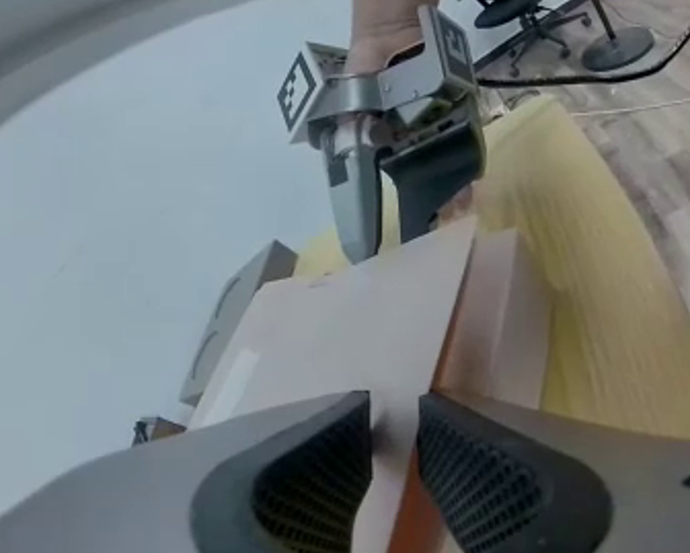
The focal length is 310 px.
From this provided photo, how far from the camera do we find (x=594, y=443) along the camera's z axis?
0.189ft

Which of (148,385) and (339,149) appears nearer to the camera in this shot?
(339,149)

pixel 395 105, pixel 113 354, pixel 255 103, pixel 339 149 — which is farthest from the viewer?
pixel 255 103

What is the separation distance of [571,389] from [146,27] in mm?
1092

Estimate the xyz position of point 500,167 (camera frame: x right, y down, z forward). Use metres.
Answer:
(0.144, -0.101, 0.254)

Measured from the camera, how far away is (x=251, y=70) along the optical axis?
2.760 ft

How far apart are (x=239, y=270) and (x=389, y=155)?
414 millimetres

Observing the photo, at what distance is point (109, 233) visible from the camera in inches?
19.01

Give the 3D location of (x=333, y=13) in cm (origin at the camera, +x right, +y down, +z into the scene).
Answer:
(-11.3, -150.7, 142.7)

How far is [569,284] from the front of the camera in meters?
0.16

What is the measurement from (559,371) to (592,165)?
0.507 ft

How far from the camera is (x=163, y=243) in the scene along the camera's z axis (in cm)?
54.3

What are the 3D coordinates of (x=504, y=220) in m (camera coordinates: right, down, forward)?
(0.126, -0.043, 0.222)

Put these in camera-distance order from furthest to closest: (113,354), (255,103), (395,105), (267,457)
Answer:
(255,103) > (113,354) > (395,105) > (267,457)

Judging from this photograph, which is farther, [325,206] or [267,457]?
[325,206]

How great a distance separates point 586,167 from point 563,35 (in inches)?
93.13

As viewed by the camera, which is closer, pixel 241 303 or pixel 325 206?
pixel 241 303

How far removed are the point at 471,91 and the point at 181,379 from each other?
0.56 m

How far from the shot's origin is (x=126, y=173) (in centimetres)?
52.7

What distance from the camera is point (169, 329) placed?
50.4 cm

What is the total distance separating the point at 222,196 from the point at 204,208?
0.186 ft

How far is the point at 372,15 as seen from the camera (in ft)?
0.59

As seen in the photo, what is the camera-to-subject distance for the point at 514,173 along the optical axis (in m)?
0.24
